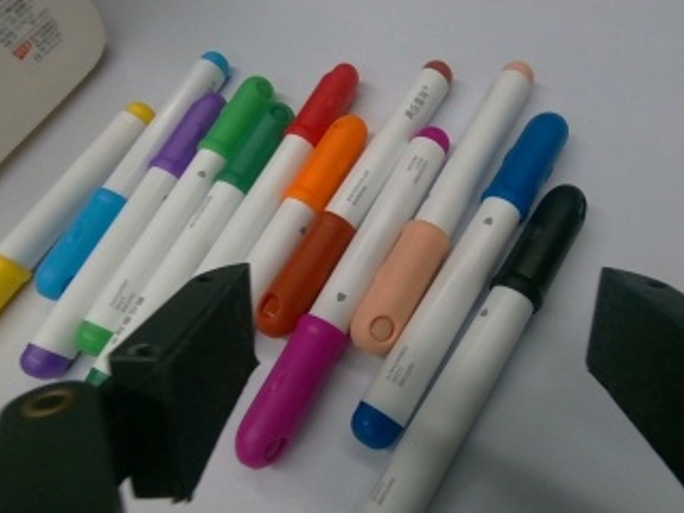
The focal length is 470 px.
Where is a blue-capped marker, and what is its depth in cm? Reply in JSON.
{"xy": [208, 75], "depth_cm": 22.5}
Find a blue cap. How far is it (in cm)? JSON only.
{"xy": [377, 430], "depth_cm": 13.7}
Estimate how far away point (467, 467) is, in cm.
13.8
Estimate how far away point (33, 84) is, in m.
0.219
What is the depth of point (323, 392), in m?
0.157
